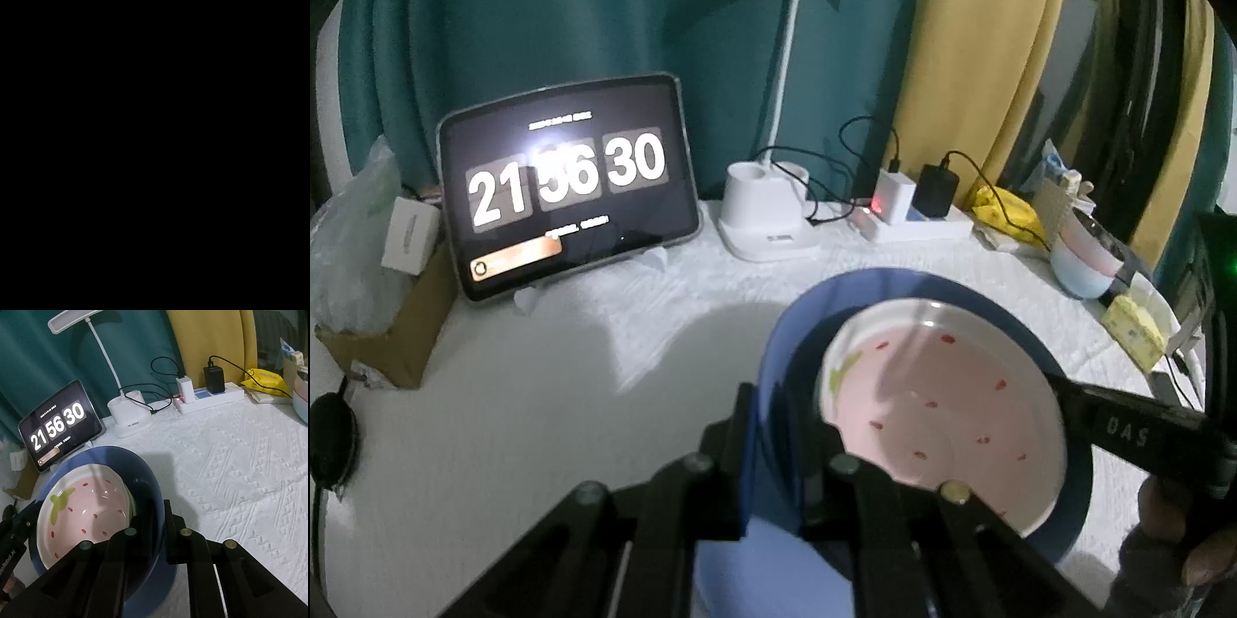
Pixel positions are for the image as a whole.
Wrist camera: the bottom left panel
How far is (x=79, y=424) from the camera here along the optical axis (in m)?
0.342

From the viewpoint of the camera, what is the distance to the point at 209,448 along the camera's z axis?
0.245 metres

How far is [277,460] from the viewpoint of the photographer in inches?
7.09

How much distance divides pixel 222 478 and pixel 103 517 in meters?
0.174

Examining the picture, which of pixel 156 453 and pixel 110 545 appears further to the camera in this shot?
pixel 156 453

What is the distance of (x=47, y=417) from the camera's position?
0.313 metres

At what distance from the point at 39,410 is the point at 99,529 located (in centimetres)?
37.9

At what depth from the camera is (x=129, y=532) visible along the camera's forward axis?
78 millimetres

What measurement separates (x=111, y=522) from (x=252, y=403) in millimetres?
393

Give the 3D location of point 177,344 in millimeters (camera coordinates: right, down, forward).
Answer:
(57, -291, 265)

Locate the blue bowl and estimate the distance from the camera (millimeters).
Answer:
[134, 461], 130 millimeters

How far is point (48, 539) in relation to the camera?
11.1cm

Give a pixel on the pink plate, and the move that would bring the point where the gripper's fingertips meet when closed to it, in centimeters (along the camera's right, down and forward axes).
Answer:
(86, 511), offset (-8.6, 2.2, 3.2)

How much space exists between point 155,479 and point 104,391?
1.186ft

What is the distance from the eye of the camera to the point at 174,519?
0.304 feet

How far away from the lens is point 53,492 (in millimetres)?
139

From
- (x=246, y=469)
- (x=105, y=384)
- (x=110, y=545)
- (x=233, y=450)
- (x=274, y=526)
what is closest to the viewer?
(x=110, y=545)

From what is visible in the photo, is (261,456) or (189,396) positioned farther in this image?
(189,396)

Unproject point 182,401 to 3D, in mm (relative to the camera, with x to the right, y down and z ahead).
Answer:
(67, -149, 325)
